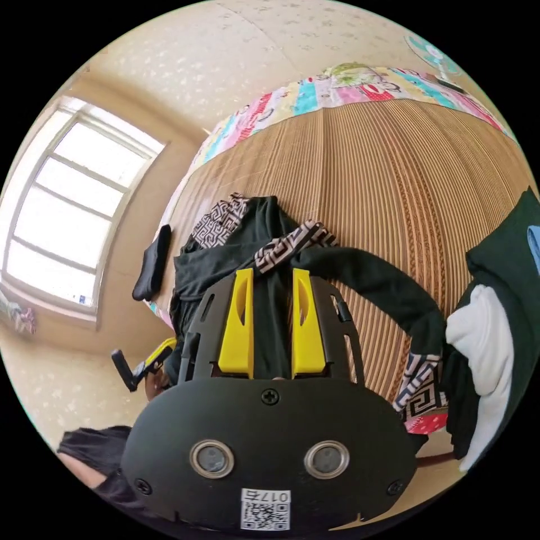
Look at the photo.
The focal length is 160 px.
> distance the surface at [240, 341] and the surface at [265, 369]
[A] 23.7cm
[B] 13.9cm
[A] 23.7cm
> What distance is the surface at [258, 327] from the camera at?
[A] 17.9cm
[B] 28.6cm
[B] 28.6cm
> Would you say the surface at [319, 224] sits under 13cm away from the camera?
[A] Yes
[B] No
[B] No
